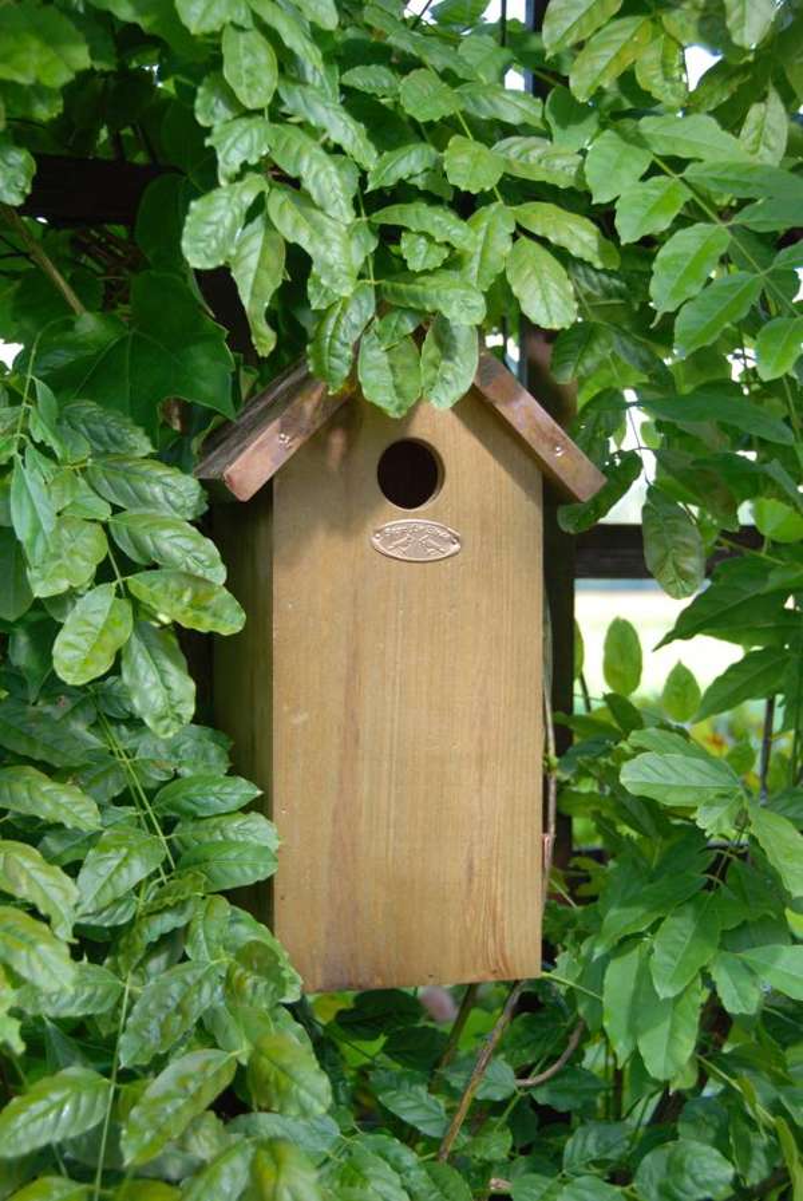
The nest box at [396, 671] is at a depth of 999 millimeters.
The distance from the camera to the green leaf at [161, 354] is 982 millimeters.
The camera is separated from the oval copper plaque at [415, 540] by 999 millimeters.
The distance between the camera and the thin twig at [479, 1070] comes out to 1075 millimeters.
The actual distance between the green leaf at [161, 354] and the thin twig at [479, 1070] is close to 402 millimeters.
Between the oval copper plaque at [415, 540] and the birdhouse roof overhang at [316, 405], the distance is 84 millimeters.
As far as I can tell, the birdhouse roof overhang at [316, 405] is 968 millimeters from the camera.
